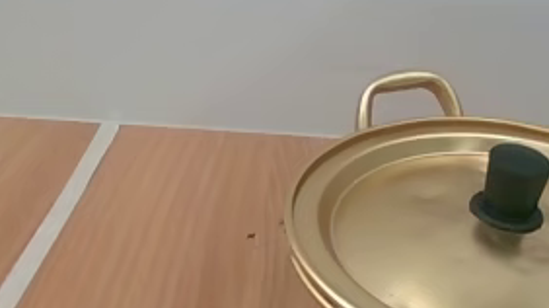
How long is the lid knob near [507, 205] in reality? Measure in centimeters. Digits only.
3.1
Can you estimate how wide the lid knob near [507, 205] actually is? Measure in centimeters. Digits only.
2.1
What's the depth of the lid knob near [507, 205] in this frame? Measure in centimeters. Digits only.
27.5
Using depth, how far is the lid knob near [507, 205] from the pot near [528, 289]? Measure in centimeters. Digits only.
3.5
